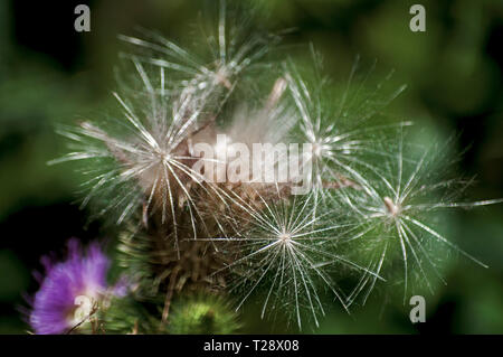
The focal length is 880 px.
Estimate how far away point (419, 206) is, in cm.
20.8
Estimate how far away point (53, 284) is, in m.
0.221
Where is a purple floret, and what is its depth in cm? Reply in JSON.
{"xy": [68, 288], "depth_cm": 22.1}
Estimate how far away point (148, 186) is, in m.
0.203
